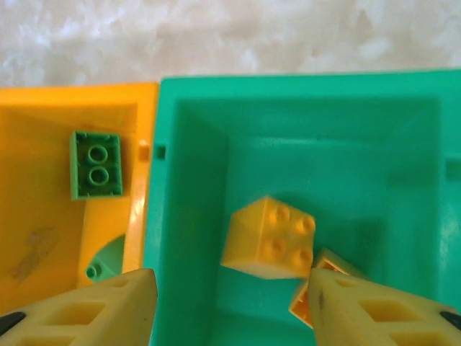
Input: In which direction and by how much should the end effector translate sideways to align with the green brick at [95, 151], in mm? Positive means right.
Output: -98
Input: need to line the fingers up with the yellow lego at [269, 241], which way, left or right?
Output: right
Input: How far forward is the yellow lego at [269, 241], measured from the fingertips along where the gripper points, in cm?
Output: 4.4
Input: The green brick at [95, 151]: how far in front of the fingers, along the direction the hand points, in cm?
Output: 12.4
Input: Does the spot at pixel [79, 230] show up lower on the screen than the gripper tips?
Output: no
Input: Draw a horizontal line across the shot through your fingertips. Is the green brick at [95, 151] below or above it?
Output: above
